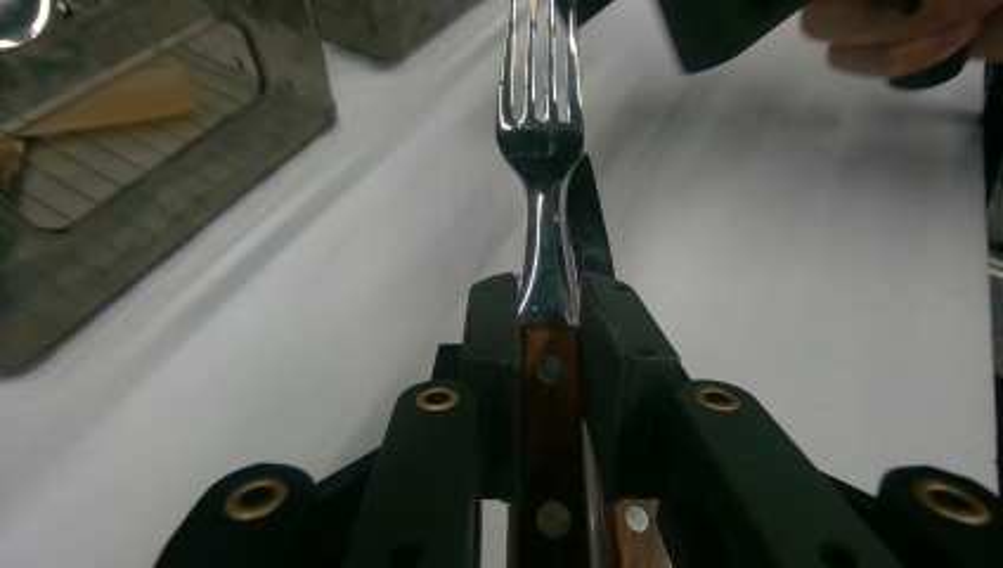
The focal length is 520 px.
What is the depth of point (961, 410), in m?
0.163
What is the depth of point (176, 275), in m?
0.175
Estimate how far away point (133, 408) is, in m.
0.148
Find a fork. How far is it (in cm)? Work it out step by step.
Pixel: (540, 138)
Endpoints: (509, 163), (576, 163)
Apparent span = 576 − 509 = 67 px
Actual span ≈ 1.6 cm
Depth = focal length × actual span ÷ apparent span = 520 × 1.6 ÷ 67 = 12.4 cm
